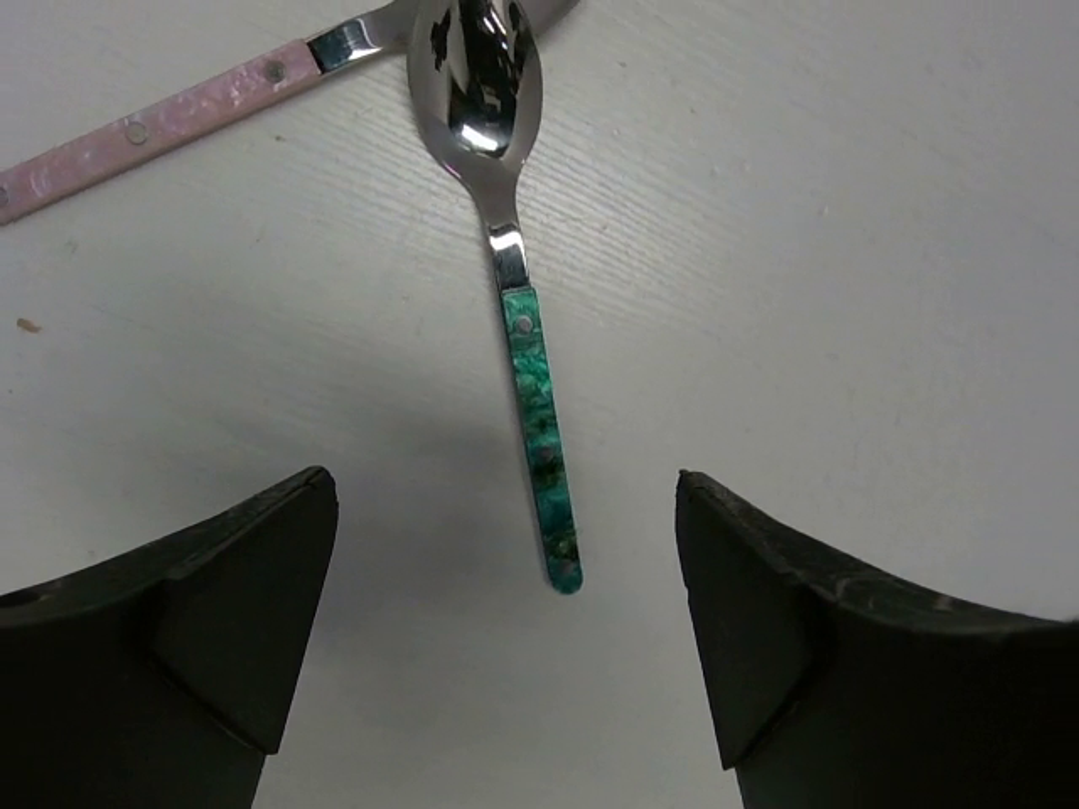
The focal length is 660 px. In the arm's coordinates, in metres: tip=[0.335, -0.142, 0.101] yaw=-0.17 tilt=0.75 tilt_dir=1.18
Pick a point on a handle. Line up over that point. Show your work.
Handle: at (542, 437)
Going straight down, the gripper lands at: (464, 418)
Offset right in the picture ≈ 0.027 m
Offset up in the picture ≈ -0.007 m
Picture right, in the arm's axes = (cos(yaw), sin(yaw)) = (cos(-0.17), sin(-0.17)) = (0.986, -0.169)
Picture up, in the arm's axes = (-sin(yaw), cos(yaw)) = (0.169, 0.986)
Move = offset right × picture right + offset up × picture up = 0.027 × (0.986, -0.169) + (-0.007) × (0.169, 0.986) = (0.025, -0.011) m
Goal = tip + move = (0.335, -0.142) + (0.025, -0.011) = (0.360, -0.153) m
Distance to move = √(0.025² + (-0.011)²) = 0.027 m
Lined up before the move (within 0.02 m)? 0.027 ≥ 0.02, so no
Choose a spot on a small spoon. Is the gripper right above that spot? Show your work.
Small spoon: at (474, 59)
Going straight down, the gripper lands at: (464, 418)
Offset right in the picture ≈ 0.003 m
Offset up in the picture ≈ 0.112 m
Picture right, in the arm's axes = (cos(yaw), sin(yaw)) = (cos(-0.17), sin(-0.17)) = (0.986, -0.169)
Picture up, in the arm's axes = (-sin(yaw), cos(yaw)) = (0.169, 0.986)
Move = offset right × picture right + offset up × picture up = 0.003 × (0.986, -0.169) + 0.112 × (0.169, 0.986) = (0.022, 0.110) m
Goal = tip + move = (0.335, -0.142) + (0.022, 0.110) = (0.357, -0.032) m
Distance to move = √(0.022² + 0.110²) = 0.112 m
Lined up (within 0.02 m)? 0.112 ≥ 0.02, so no
